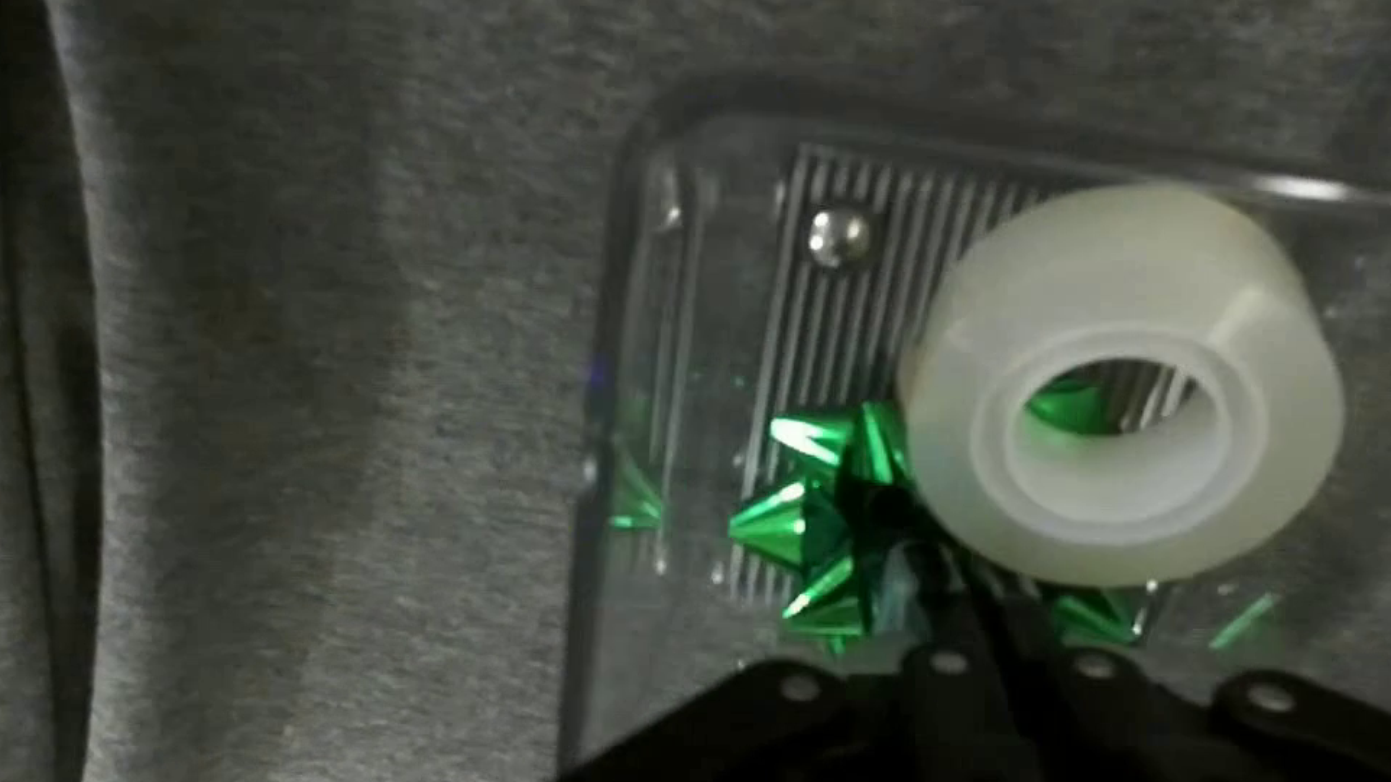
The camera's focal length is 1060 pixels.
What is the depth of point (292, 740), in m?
0.22
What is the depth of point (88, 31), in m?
0.14
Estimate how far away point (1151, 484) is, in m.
0.16
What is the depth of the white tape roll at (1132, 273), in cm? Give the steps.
Real size ~ 5.6 cm
Edge pixels: (914, 470), (1312, 311)
Size in the image = sqrt((1312 - 914)**2 + (470 - 311)**2) = 429 px
Depth = focal length * real size / size in the image = 1060 * 5.6 / 429 = 13.8 cm
